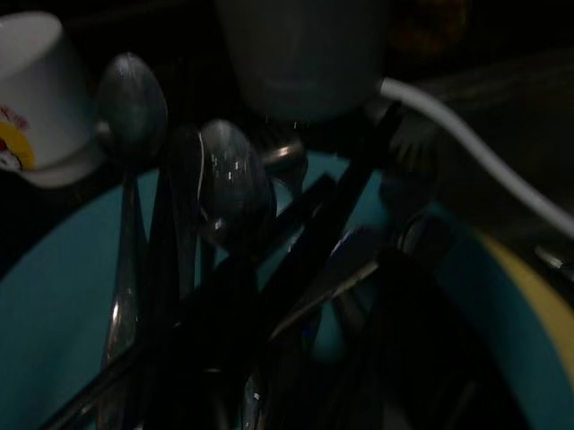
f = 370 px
I'm checking: the spoons at (229,179) further than 0.066 m from the camera? True or false?
Answer: true
Estimate, in the real 3D scene, the distance from the spoons at (229,179) to the point at (109,400). (in m)
Answer: 0.084
Q: distance between the point at (383,81) and the point at (267,89), in m?
Answer: 0.082
Please report the distance between the lens and the point at (41,185). (in m)
Answer: 0.238
From the camera, how far is the point at (178,238), in m?
Answer: 0.133
